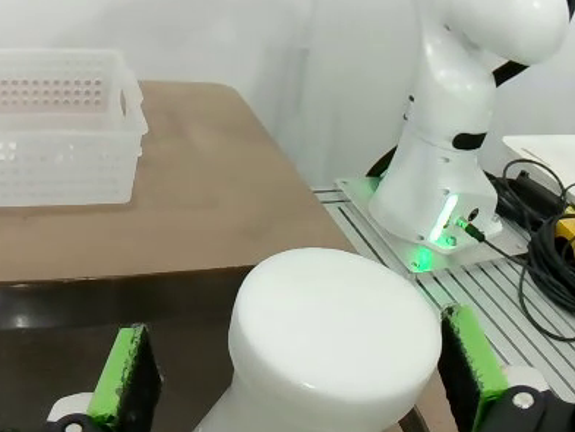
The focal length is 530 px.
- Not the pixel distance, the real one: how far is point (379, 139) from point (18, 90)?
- 146.0 cm
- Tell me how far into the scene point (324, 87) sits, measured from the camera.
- 168.3 cm
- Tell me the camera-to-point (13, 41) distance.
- 116.4 cm
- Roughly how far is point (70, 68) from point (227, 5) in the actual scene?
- 100.8 cm
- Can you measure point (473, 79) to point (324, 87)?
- 105.1 cm
